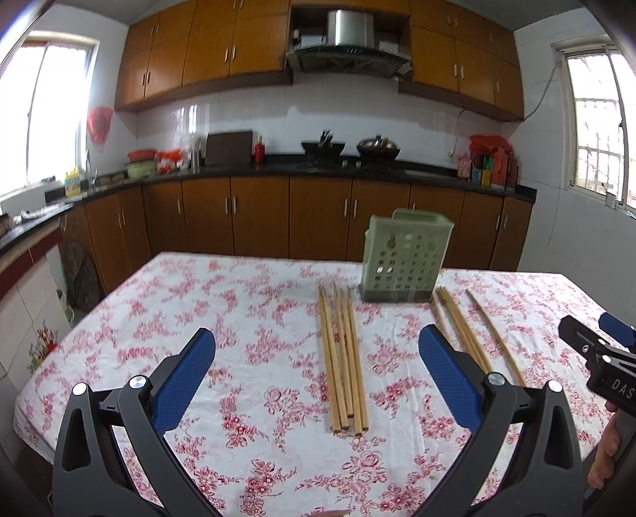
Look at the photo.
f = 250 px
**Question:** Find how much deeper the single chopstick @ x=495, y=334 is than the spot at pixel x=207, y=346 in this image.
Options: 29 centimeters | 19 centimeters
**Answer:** 19 centimeters

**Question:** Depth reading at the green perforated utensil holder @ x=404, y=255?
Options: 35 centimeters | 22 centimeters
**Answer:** 35 centimeters

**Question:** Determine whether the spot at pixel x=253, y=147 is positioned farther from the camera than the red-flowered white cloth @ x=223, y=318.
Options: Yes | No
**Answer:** Yes

